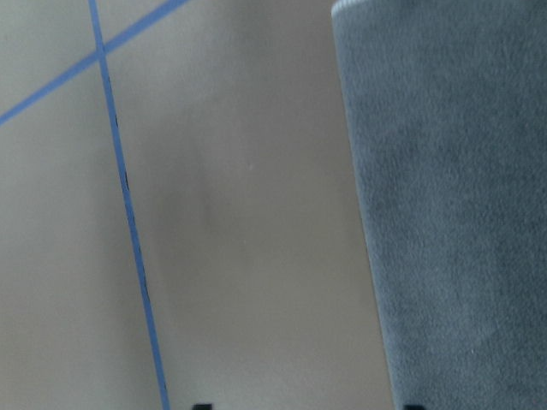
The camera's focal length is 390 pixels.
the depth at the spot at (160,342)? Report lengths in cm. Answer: About 36.2 centimeters
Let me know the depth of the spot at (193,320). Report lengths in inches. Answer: About 13.2 inches
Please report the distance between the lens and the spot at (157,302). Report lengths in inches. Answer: About 14.2 inches
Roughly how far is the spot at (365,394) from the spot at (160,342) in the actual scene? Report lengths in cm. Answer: About 19.3 centimeters
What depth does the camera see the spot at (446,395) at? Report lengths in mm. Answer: About 229 millimeters
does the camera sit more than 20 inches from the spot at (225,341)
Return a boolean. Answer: False
